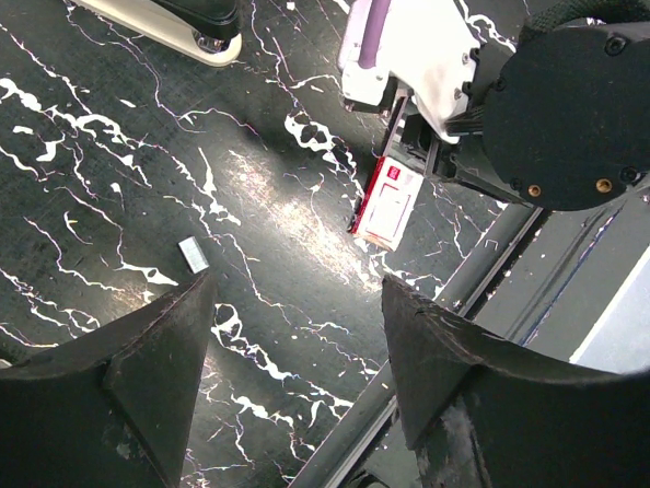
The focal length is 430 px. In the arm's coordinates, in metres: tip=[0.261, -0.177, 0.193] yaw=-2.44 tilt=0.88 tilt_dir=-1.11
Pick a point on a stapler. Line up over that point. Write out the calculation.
Stapler: pixel (180, 3)
Where the gripper would land: (231, 248)
Offset right in the picture ≈ -0.040 m
Offset up in the picture ≈ 0.149 m
Picture right, in the arm's axes = (cos(yaw), sin(yaw)) = (cos(-2.44), sin(-2.44)) = (-0.764, -0.645)
Picture up, in the arm's axes = (-sin(yaw), cos(yaw)) = (0.645, -0.764)
Move = offset right × picture right + offset up × picture up = -0.040 × (-0.764, -0.645) + 0.149 × (0.645, -0.764) = (0.127, -0.088) m
Target = tip + move = (0.261, -0.177) + (0.127, -0.088) = (0.388, -0.265) m
Length of the move = √(0.127² + (-0.088)²) = 0.155 m
Lined up before moving (within 0.02 m)? 0.155 ≥ 0.02, so no
